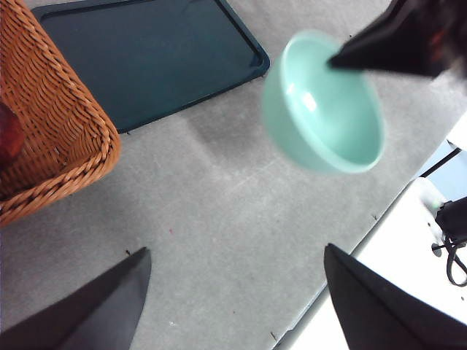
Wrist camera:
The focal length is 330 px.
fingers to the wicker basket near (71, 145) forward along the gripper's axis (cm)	17
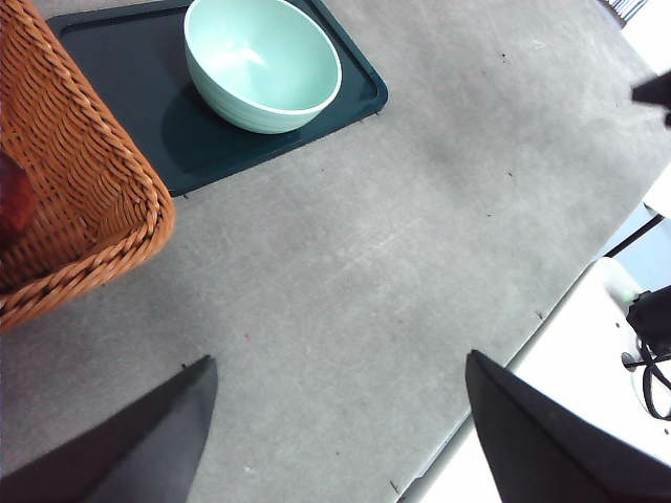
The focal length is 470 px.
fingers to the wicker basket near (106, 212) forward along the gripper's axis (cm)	17
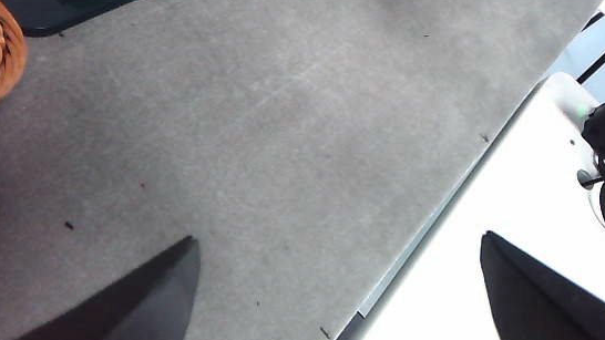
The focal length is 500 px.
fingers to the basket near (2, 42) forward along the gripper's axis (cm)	13
